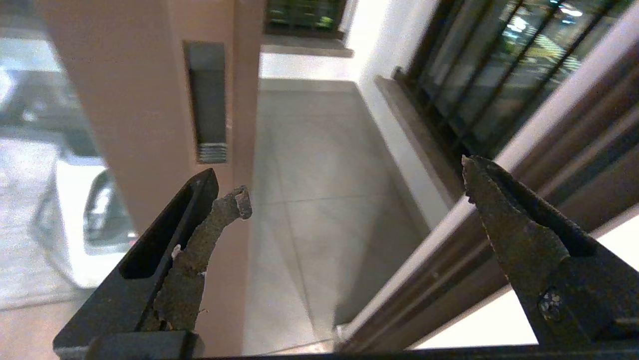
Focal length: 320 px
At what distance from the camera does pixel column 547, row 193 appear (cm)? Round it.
In this image, the depth of pixel column 547, row 193 is roughly 38 cm.
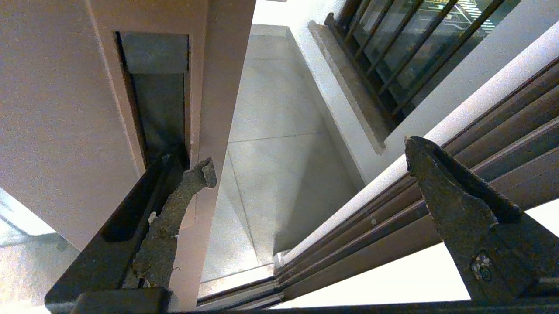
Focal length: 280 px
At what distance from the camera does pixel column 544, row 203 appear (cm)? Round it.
In this image, the depth of pixel column 544, row 203 is roughly 31 cm.
